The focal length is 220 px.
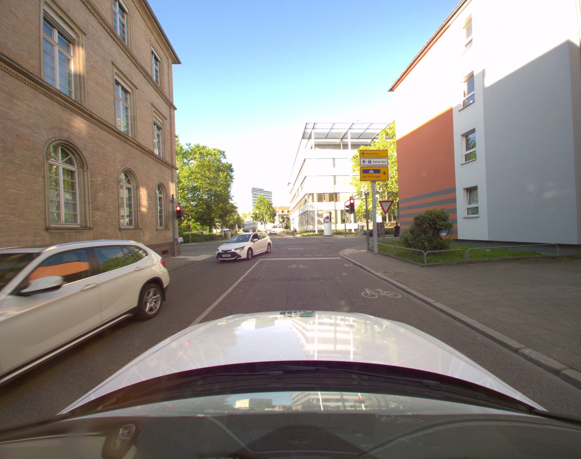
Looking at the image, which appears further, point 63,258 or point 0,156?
point 0,156

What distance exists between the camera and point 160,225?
13730 millimetres

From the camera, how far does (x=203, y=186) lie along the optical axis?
30616 mm

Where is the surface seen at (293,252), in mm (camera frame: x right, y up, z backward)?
(-41, -1547, -13869)

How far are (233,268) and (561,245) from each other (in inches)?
479

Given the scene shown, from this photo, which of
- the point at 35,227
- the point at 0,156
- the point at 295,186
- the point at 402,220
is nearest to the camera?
the point at 0,156

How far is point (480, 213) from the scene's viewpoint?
10480mm

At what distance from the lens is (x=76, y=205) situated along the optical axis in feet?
25.2

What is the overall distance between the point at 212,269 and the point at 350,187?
43.1 m

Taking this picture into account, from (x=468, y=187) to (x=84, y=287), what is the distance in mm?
14671

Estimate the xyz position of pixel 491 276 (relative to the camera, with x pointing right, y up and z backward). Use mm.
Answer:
(5146, -1258, -5690)

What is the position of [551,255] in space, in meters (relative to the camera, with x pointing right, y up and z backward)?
(8.78, -0.93, -7.43)

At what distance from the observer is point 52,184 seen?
6644mm

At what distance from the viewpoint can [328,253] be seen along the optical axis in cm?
1358

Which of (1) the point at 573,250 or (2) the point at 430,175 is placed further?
(2) the point at 430,175

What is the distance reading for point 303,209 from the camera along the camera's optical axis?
2025 inches

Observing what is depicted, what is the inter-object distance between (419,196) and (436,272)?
9830 millimetres

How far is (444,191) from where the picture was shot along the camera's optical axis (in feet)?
41.4

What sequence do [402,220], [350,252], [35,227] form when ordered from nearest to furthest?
[35,227] < [350,252] < [402,220]

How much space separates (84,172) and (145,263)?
6519mm

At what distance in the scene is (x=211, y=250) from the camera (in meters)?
18.7

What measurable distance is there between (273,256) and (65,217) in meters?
8.55

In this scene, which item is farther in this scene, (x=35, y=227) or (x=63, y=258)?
(x=35, y=227)
